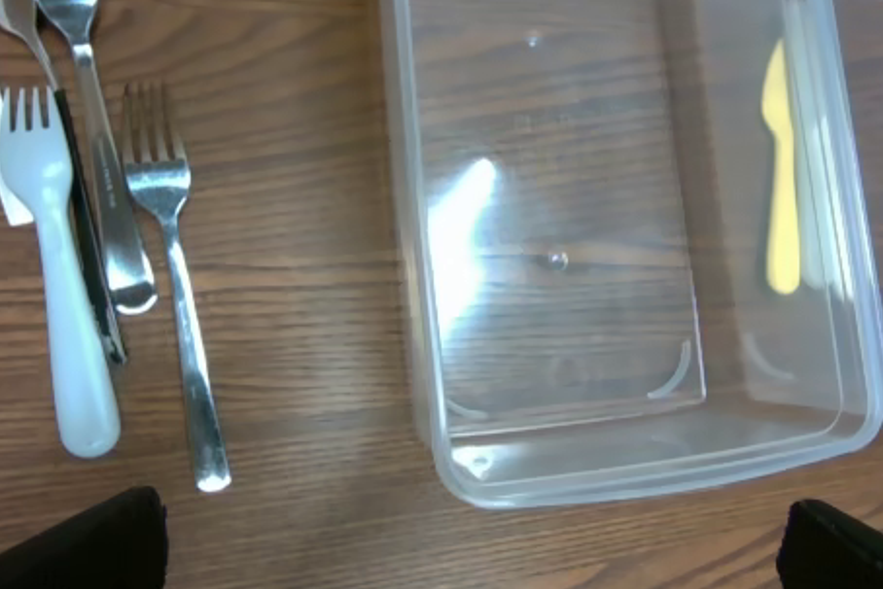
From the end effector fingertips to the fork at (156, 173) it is 24.0 cm.
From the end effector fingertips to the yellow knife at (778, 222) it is 33.5 cm.
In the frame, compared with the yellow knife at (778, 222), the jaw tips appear lower.
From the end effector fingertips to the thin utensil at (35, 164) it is 25.8 cm.
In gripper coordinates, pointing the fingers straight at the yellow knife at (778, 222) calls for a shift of 17.7 cm right and 5.1 cm down.
